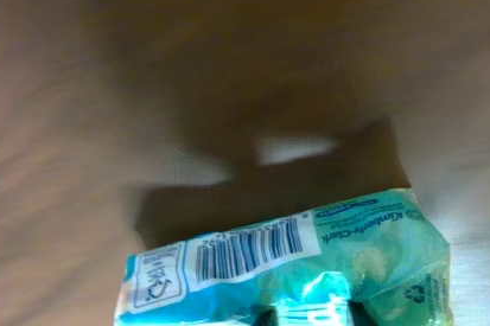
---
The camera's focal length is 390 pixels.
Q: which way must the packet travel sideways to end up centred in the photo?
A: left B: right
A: A
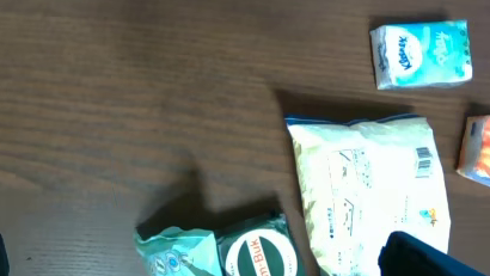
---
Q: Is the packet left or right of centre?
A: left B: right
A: B
